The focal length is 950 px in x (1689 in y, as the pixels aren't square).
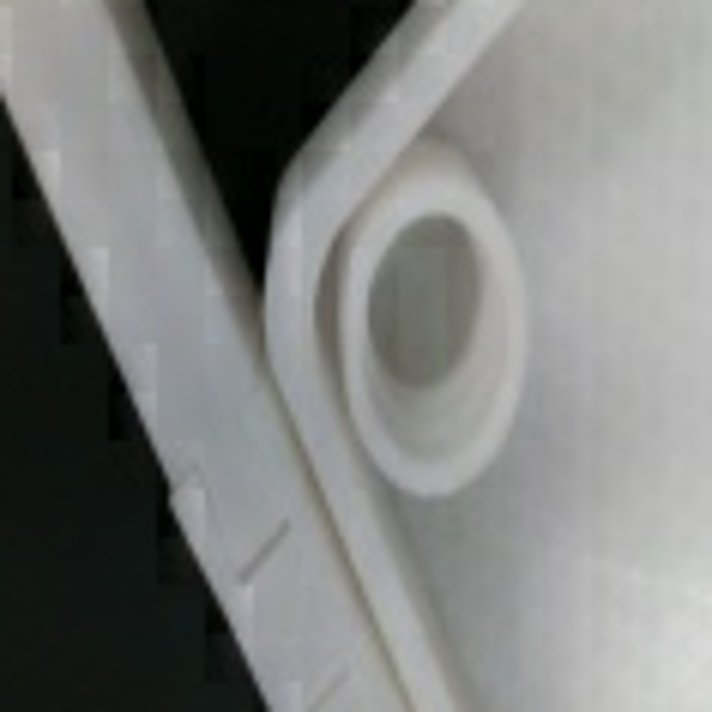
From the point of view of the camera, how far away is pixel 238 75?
0.625 ft

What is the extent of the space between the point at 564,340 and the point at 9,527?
120 mm

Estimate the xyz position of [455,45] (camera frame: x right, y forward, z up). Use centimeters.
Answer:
(1.6, 16.3, 2.9)

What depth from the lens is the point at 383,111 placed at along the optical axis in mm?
165

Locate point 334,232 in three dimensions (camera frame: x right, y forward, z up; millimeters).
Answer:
(-4, 168, 12)

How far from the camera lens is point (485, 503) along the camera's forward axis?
8.06 inches

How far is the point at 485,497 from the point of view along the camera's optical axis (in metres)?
0.205

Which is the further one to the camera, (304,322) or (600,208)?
(600,208)

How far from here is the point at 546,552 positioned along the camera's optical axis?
20.7 cm

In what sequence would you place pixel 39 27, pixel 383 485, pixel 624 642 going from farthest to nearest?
pixel 624 642 → pixel 383 485 → pixel 39 27

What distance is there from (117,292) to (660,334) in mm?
109

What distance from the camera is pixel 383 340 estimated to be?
195 millimetres

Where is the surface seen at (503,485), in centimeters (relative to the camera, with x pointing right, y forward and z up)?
(3.1, 20.4, -1.5)

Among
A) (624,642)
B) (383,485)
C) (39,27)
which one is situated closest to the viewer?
(39,27)

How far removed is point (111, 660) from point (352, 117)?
0.292ft

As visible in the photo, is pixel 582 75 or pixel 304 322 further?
pixel 582 75

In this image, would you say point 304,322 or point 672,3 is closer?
point 304,322

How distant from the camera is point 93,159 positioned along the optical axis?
16.4 cm

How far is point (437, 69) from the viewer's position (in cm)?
16.3

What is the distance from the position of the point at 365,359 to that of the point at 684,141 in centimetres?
6.9

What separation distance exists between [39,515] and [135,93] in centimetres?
6.7

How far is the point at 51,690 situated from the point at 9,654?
1.0 cm

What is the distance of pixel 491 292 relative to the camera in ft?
0.587
